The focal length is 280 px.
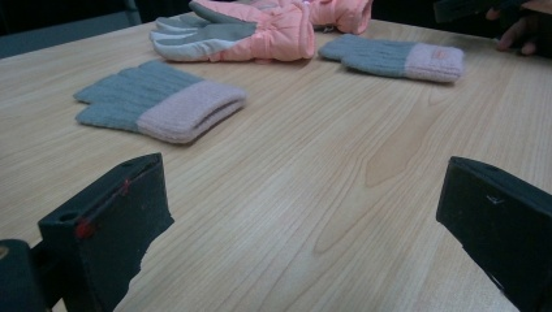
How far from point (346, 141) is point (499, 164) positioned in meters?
0.10

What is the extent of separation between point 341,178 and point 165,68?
0.23 meters

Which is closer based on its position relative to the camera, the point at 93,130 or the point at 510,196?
the point at 510,196

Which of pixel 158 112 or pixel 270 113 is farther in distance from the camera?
pixel 270 113

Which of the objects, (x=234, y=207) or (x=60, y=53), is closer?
(x=234, y=207)

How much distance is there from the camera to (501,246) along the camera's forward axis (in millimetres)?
71

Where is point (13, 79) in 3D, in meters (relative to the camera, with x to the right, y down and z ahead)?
(-0.293, -0.085, 0.313)

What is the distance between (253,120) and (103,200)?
181mm

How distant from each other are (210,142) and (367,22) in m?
0.34

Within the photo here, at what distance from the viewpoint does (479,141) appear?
0.21m

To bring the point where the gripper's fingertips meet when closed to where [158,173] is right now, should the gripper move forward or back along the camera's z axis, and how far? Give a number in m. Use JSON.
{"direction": "back", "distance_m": 0.029}

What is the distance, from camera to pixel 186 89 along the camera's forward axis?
24.9 centimetres

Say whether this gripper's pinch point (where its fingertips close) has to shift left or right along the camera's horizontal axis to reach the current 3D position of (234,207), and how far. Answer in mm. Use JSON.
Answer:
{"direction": "left", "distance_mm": 34}

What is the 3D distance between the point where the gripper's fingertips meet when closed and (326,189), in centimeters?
6.6

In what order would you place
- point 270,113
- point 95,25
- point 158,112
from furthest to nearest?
1. point 95,25
2. point 270,113
3. point 158,112

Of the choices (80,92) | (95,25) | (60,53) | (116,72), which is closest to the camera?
(80,92)

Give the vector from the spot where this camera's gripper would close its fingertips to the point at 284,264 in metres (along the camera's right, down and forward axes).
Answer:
(-0.006, 0.045, 0.023)

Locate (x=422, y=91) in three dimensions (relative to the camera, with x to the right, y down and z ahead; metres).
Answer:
(0.142, -0.063, 0.273)

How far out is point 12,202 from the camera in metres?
0.17

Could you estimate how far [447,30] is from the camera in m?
0.45

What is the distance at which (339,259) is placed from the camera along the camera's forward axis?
0.14m

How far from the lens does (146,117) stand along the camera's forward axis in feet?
0.72

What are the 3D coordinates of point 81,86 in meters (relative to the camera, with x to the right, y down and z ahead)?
(-0.207, -0.075, 0.298)

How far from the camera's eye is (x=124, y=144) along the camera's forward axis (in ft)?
0.70

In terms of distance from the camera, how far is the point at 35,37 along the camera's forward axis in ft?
4.09

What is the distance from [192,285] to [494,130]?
0.24 meters

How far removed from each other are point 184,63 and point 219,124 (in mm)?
150
